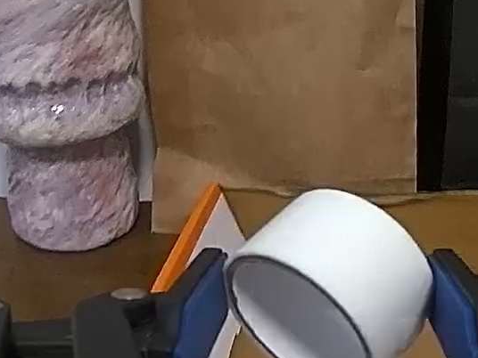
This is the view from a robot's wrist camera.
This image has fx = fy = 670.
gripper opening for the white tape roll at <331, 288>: 1.6 inches
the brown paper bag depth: 18.8 inches
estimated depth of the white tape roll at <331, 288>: 4.9 inches
